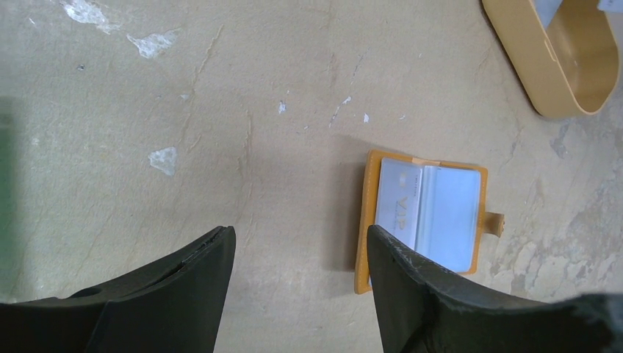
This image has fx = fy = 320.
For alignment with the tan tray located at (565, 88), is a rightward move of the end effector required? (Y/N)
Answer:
Y
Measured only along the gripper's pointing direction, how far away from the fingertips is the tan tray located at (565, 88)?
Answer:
18.3 cm
